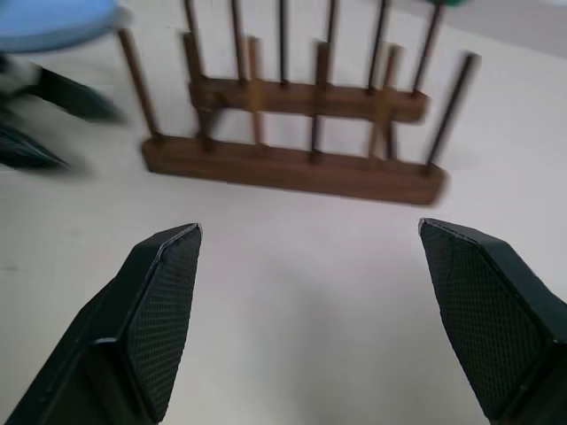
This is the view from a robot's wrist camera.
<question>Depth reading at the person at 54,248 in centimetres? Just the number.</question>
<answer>person not visible</answer>
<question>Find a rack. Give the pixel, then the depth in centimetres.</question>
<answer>292,165, 23.4cm</answer>
